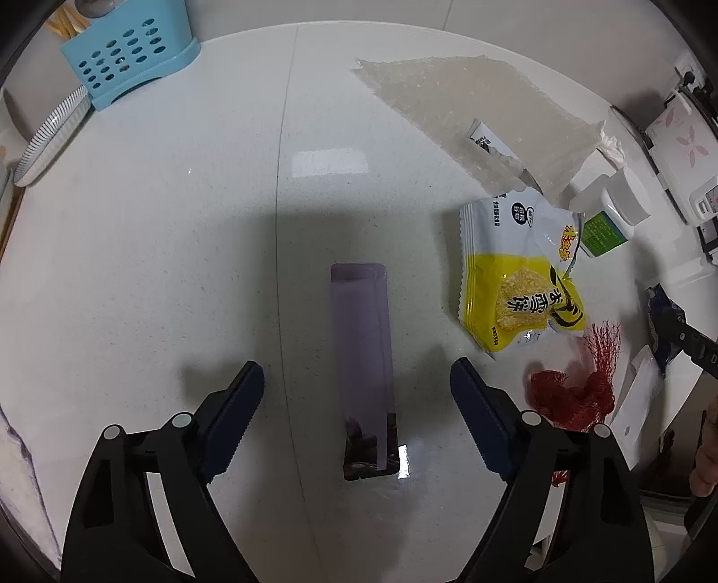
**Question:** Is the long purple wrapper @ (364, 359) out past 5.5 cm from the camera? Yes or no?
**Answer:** Yes.

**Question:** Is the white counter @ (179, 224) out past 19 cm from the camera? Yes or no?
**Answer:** No.

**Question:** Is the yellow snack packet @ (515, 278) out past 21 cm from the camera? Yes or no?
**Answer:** No.

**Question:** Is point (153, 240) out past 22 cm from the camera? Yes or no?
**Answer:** No.

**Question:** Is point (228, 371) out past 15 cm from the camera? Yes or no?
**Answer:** No.

